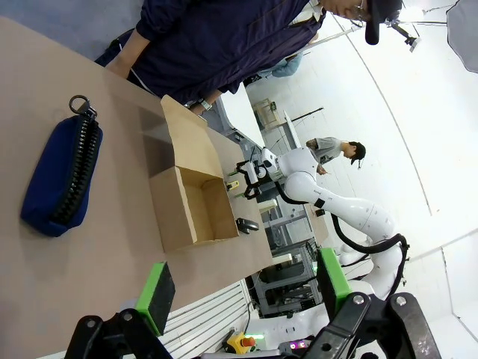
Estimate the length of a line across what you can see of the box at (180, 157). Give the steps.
True size ≈ 41.1 cm
Opposite edges: (166, 96), (201, 243)
Size in pixels = √((201 - 166)² + (243 - 96)²) = 151 px
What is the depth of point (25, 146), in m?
0.344
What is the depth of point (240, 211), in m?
1.064
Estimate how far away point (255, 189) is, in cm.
102.2
